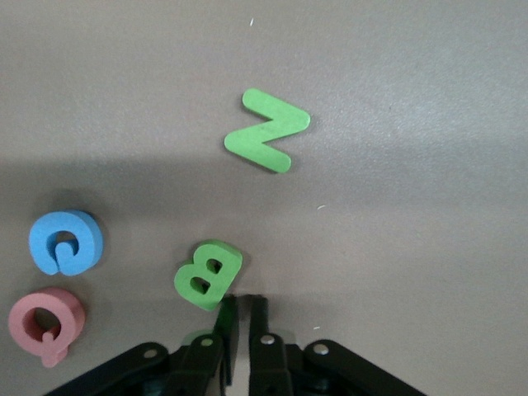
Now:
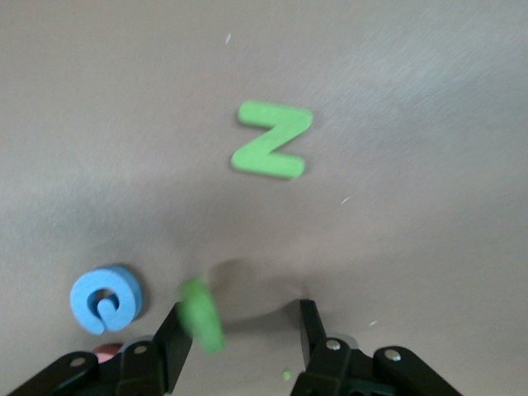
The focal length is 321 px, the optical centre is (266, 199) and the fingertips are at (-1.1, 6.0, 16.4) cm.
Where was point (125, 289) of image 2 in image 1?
[88, 237]
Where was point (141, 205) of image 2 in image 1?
[125, 159]
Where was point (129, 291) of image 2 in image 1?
[91, 240]
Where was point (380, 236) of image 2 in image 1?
[345, 249]
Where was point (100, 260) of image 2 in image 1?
[70, 202]
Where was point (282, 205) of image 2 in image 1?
[261, 196]
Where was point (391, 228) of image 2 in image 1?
[356, 244]
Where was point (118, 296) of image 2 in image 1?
[79, 242]
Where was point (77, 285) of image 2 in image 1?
[40, 221]
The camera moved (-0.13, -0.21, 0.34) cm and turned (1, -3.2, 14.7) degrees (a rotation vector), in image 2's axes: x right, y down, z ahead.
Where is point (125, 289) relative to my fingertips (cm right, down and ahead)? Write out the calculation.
In image 1: (88, 237)
Lens distortion: small
With the camera's turn undone = (88, 237) rotated by (-1, 3.2, -14.7) degrees = (126, 282)
Shift in y = 282 - 289 = -7 px, too small to triangulate
Estimated depth ≈ 14.8 cm
Right of the camera = (x - centre x) × depth / focal length = (125 - 266) × 14.8 / 321 = -6.5 cm
Down from the camera = (y - centre y) × depth / focal length = (289 - 199) × 14.8 / 321 = 4.1 cm
Offset = (right, down, depth) - fingertips = (-6.5, 4.1, 14.8) - (-1.1, 6.0, 16.4) = (-5.4, -1.9, -1.6) cm
Between the fingers? no
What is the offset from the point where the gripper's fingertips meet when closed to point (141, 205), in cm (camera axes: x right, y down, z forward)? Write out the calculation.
In image 1: (125, 159)
Lens distortion: small
With the camera's turn undone = (125, 159) rotated by (-1, 3.2, -14.7) degrees = (141, 199)
Shift in y = 199 - 205 = -6 px, too small to triangulate
Estimated depth ≈ 15.1 cm
Right of the camera = (x - centre x) × depth / focal length = (141 - 266) × 15.1 / 321 = -5.9 cm
Down from the camera = (y - centre y) × depth / focal length = (205 - 199) × 15.1 / 321 = 0.3 cm
Offset = (right, down, depth) - fingertips = (-5.9, 0.3, 15.1) - (-1.1, 6.0, 16.4) = (-4.8, -5.7, -1.3) cm
Between the fingers? no
